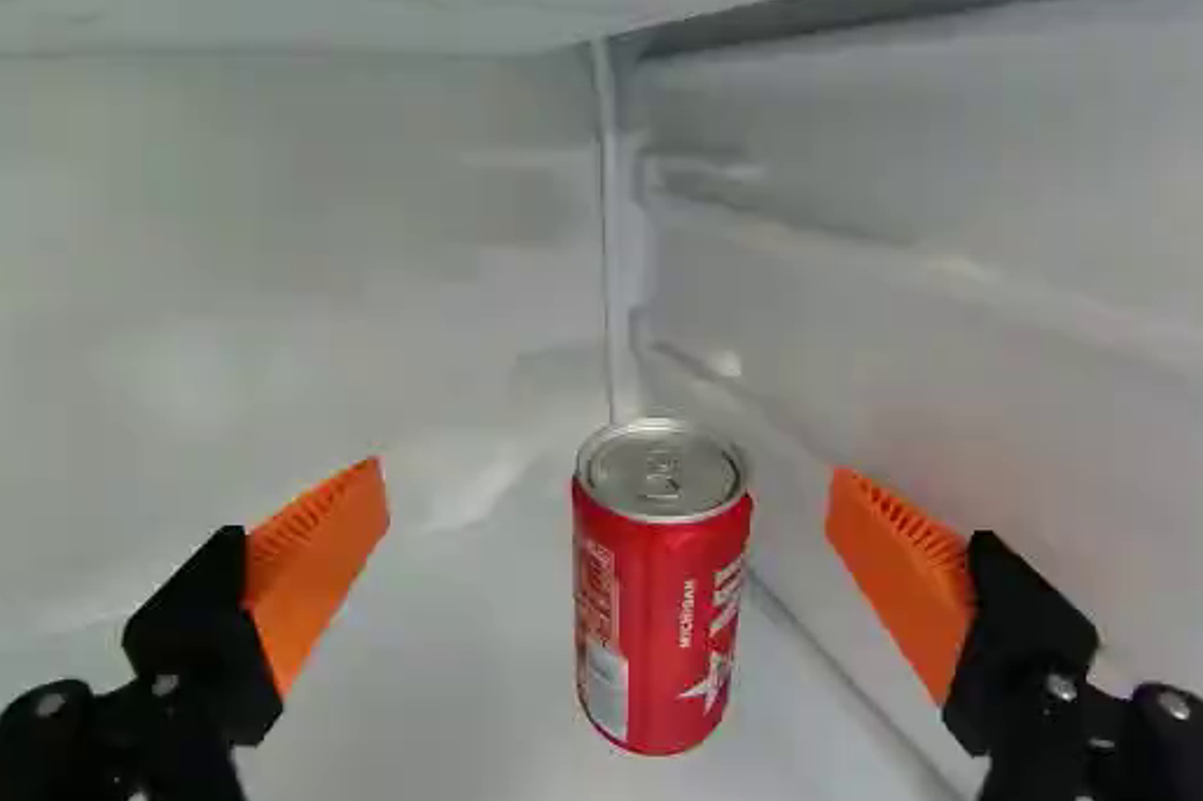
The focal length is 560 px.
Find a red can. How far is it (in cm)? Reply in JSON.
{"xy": [662, 498], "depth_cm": 16.3}
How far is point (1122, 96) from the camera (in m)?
0.111
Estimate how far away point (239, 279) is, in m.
0.243
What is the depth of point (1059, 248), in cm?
12.7
